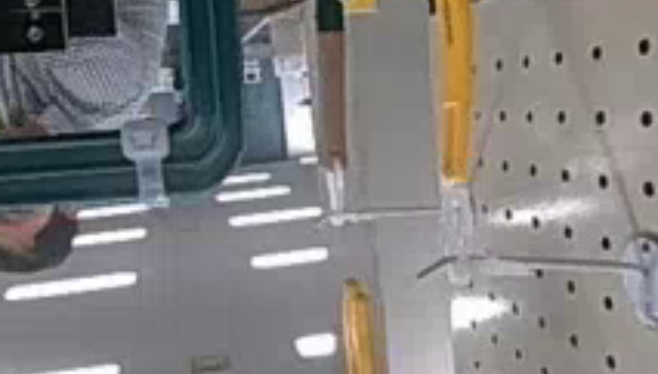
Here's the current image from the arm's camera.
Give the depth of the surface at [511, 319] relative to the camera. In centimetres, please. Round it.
42

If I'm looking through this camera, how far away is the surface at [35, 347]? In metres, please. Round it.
3.83

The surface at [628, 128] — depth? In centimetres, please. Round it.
30

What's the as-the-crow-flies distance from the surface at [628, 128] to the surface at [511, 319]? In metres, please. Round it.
0.16

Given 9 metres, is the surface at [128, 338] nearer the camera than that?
yes

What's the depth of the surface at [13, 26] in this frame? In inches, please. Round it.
9

